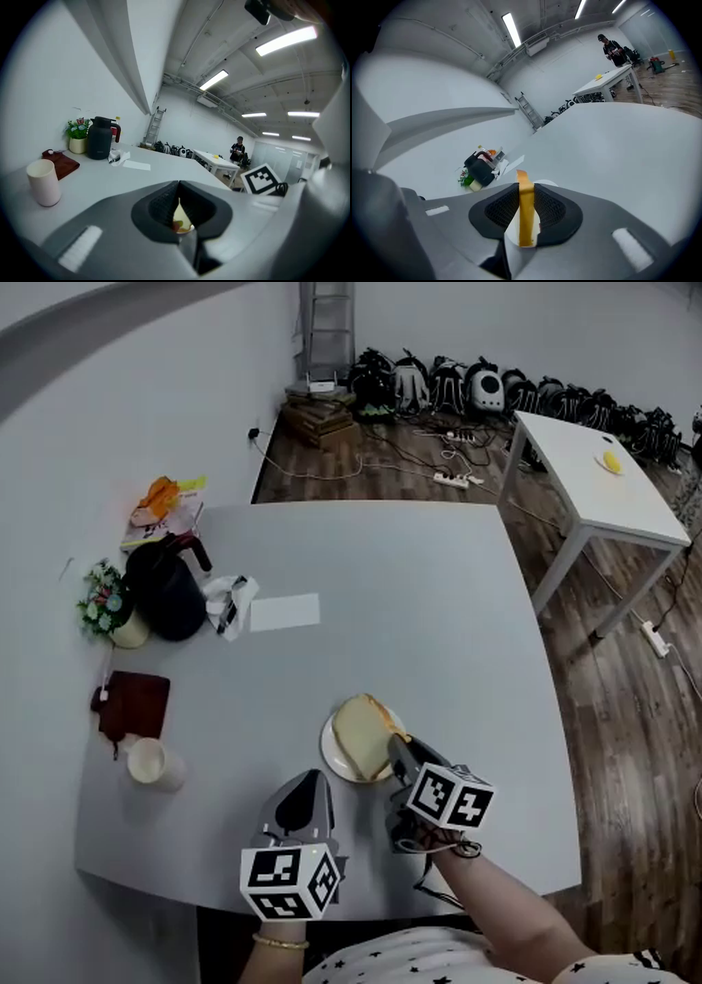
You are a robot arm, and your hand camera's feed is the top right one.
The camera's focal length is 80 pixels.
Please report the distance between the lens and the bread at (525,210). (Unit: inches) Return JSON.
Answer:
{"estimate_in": 3.8}
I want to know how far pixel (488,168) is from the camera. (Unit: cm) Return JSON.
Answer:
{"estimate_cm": 50.8}
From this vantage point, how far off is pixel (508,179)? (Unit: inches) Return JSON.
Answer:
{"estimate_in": 13.9}
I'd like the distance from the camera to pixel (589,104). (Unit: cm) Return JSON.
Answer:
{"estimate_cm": 37.7}
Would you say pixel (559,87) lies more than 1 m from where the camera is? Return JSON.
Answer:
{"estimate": true}
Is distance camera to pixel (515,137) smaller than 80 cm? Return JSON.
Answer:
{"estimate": false}
